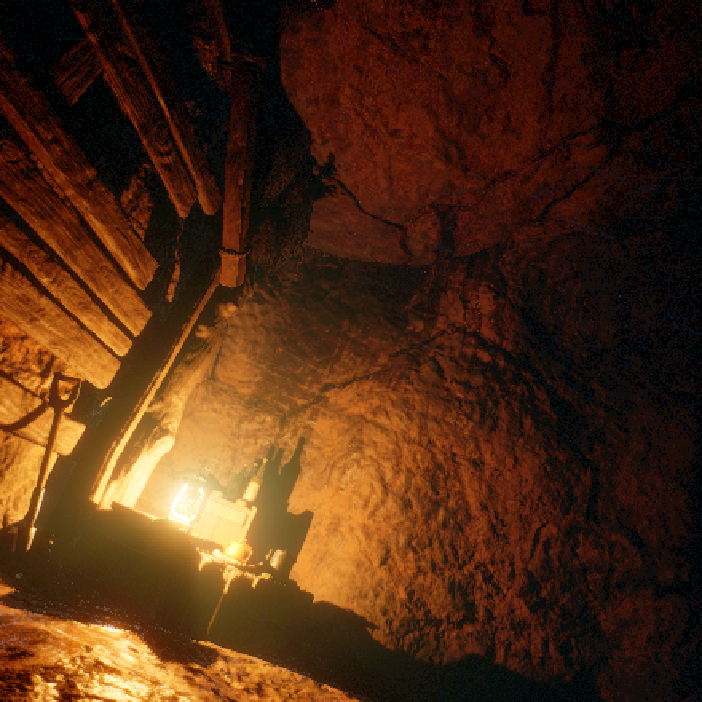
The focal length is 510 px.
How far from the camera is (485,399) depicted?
5.60 metres

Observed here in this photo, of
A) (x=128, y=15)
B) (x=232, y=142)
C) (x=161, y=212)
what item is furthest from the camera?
(x=161, y=212)

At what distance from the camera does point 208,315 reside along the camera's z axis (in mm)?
4687

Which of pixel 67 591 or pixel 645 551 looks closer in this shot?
pixel 67 591

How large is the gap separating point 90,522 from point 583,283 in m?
5.41

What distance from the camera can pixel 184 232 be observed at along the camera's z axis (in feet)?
16.4

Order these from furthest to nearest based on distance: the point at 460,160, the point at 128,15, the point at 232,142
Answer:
the point at 460,160, the point at 232,142, the point at 128,15

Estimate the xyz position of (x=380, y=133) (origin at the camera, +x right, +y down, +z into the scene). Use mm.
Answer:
(262, -2037, 4854)

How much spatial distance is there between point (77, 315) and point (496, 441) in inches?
165

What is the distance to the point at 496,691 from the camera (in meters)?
4.69

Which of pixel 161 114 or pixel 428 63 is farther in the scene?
pixel 428 63

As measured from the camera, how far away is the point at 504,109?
166 inches

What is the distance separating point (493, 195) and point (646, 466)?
3.13 meters

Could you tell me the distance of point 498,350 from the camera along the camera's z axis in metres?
5.77

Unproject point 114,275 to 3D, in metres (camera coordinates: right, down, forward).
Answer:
(-1.68, -0.53, 3.53)

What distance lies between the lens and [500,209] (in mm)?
5322

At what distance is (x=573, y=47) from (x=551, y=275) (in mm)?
2584

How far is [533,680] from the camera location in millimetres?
4770

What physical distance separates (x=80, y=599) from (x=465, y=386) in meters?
4.12

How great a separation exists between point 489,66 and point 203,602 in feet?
14.8

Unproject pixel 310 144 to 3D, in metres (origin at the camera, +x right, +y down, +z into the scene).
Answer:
(-0.43, -2.13, 5.29)

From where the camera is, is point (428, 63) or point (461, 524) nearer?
point (428, 63)

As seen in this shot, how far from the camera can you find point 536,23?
3569mm
